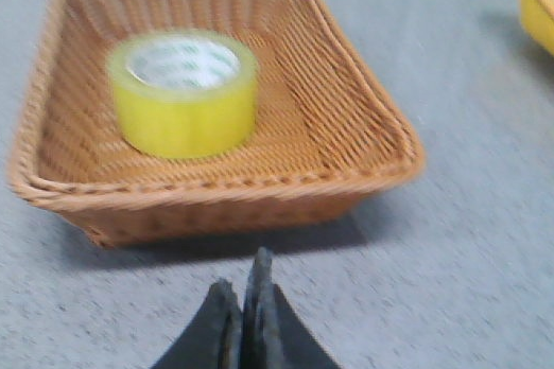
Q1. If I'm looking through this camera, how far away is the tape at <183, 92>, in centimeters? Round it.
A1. ~36 centimeters

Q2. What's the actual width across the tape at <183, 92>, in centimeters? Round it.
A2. ~10 centimeters

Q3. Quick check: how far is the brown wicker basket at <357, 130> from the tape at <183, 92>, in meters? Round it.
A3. ~0.13 meters

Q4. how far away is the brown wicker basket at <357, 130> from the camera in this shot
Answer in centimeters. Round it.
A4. ~37 centimeters

